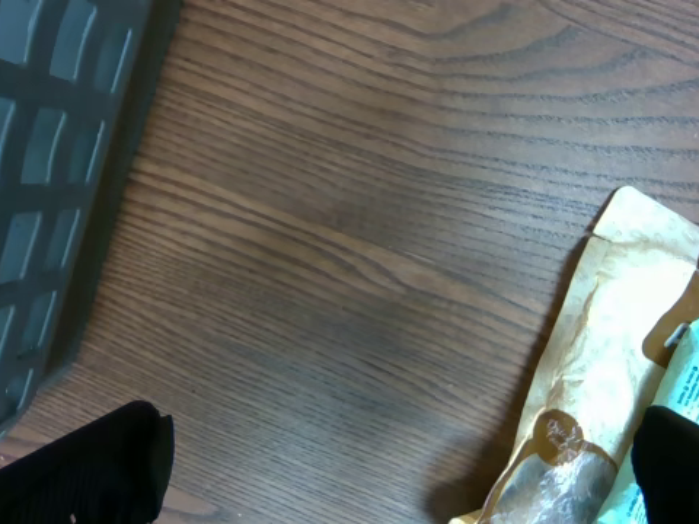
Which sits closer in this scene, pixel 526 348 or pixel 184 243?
pixel 526 348

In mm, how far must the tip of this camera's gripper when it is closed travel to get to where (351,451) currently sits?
158

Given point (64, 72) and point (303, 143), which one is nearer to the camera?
point (64, 72)

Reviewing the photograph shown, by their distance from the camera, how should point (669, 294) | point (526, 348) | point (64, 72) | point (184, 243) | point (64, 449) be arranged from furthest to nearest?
point (184, 243), point (526, 348), point (669, 294), point (64, 72), point (64, 449)

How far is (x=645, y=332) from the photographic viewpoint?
7.49 inches

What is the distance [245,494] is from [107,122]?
192 millimetres

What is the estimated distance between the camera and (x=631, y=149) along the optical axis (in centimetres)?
19.9

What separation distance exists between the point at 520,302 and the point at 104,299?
0.686 feet

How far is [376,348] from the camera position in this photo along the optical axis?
0.231m

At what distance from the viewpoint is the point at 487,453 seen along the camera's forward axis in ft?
0.746

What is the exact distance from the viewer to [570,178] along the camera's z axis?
0.673 ft

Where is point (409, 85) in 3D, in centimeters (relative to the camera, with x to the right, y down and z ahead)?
(2.8, -8.0, 21.3)

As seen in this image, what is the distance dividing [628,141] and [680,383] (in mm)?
105

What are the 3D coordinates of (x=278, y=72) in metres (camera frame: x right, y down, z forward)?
(-0.032, -0.088, 0.223)

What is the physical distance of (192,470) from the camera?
0.846 ft

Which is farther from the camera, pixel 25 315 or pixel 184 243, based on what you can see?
pixel 184 243

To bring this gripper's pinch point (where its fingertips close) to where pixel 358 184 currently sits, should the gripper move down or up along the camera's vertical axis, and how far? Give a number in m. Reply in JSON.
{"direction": "up", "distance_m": 0.071}

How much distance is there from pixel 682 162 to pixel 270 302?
0.658ft

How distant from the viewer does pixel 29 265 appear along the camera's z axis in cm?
18.0

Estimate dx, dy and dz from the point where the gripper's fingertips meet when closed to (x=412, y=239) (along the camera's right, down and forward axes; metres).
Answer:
(0.023, -0.045, 0.126)

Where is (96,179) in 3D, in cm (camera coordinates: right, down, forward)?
(-10.2, -3.3, 20.1)

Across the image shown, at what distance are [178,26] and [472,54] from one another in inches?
5.42

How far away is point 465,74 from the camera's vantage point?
0.682 ft

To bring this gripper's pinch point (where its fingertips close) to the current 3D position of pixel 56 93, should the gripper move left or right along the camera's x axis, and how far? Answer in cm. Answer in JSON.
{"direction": "left", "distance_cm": 10.2}

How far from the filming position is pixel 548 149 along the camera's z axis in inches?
8.08

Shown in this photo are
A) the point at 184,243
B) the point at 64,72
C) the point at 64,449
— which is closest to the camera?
the point at 64,449

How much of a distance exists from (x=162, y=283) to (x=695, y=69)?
0.266 meters
